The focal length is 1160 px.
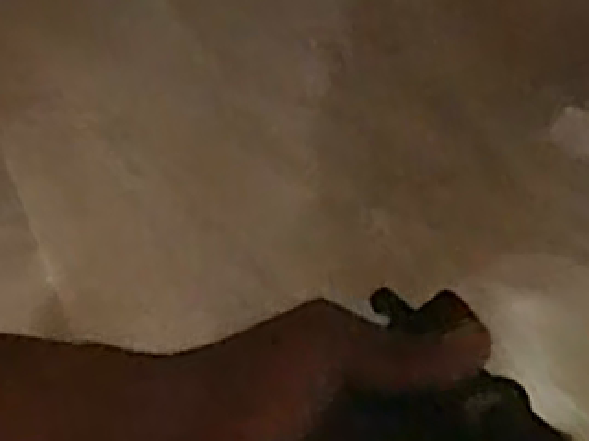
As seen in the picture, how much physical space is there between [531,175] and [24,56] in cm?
34.0

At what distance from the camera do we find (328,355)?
0.428 metres

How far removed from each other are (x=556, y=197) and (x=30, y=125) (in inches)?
15.32

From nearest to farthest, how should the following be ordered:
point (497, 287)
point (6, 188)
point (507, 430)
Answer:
point (507, 430)
point (497, 287)
point (6, 188)

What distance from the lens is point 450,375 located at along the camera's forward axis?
422 millimetres

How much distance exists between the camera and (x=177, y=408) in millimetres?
425

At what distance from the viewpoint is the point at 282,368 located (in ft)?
1.402

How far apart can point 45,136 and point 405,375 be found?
0.445 metres

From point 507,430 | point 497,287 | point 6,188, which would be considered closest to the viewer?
point 507,430

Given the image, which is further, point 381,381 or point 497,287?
point 497,287

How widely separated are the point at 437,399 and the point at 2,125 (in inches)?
18.79

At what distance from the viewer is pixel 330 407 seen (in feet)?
1.391

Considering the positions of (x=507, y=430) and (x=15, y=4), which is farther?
(x=15, y=4)

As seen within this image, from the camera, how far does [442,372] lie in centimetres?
42.3

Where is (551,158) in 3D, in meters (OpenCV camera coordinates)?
(0.119, -0.028, 0.541)

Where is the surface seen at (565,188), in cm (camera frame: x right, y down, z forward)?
(12.9, -1.5, 55.4)

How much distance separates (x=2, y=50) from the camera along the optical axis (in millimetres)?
731

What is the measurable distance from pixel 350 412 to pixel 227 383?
47mm

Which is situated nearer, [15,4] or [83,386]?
[83,386]

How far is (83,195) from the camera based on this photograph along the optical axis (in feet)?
2.725

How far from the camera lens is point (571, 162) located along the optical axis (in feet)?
1.750

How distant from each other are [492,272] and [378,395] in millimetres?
265

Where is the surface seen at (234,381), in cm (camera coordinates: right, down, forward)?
(-2.2, 5.9, 42.6)
